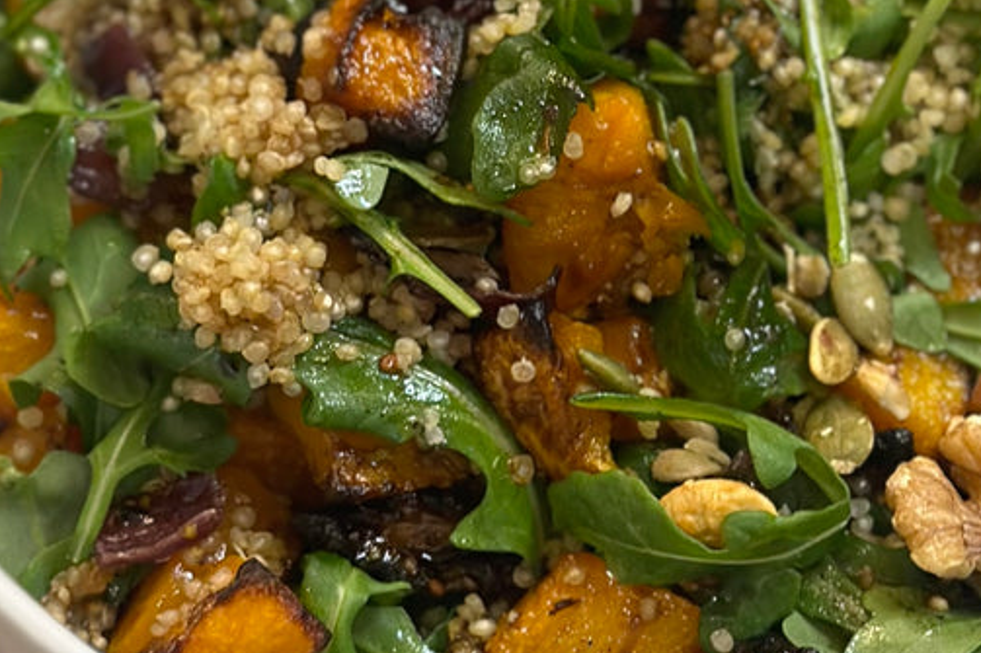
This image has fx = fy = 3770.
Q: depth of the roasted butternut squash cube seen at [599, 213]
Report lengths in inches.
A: 16.1 in
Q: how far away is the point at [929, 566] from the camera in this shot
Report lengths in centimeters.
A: 39.6 cm
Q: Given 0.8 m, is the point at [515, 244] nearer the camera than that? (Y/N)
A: Y
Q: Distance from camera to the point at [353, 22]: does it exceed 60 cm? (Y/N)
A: N
